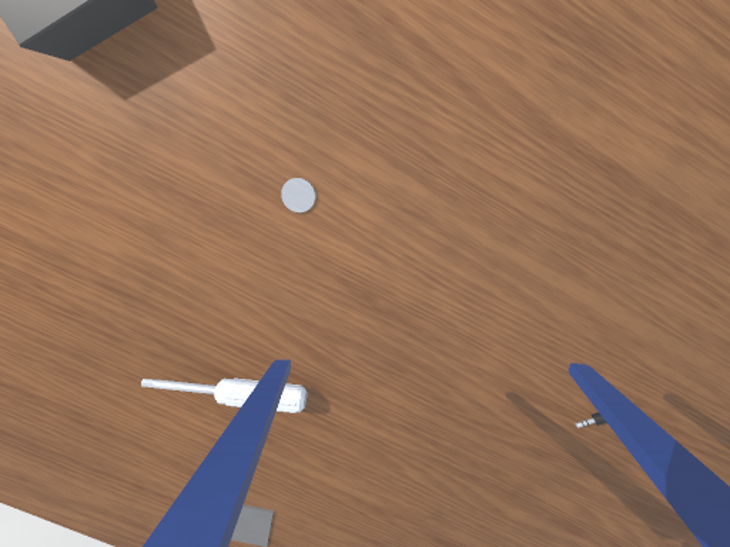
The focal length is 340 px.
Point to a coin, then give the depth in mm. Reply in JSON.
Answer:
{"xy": [298, 195], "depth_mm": 217}

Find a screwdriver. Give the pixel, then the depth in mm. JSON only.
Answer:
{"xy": [235, 392], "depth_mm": 255}

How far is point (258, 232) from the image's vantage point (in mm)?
229

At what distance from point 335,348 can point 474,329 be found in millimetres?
104

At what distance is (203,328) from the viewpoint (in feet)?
0.844

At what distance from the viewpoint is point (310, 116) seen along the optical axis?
20.3 cm

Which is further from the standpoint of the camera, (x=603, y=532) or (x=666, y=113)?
(x=603, y=532)

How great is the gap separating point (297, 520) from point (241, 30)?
0.399 meters

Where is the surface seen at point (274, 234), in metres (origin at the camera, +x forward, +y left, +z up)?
(0.229, 0.061, 0.027)

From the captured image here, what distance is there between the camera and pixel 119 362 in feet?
0.894

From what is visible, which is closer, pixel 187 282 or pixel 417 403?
pixel 187 282

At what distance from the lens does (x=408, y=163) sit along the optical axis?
0.686 feet

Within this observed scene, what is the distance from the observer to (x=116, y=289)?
25.0 centimetres

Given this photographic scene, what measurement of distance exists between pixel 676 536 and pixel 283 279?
420mm

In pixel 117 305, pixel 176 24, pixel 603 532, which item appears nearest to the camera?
pixel 176 24

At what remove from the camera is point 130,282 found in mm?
247

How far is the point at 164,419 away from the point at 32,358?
115 mm

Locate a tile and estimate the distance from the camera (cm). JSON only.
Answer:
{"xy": [253, 526], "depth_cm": 32.9}

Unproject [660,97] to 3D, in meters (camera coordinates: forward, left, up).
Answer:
(0.190, -0.167, 0.099)

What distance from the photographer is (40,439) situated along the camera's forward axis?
1.005ft
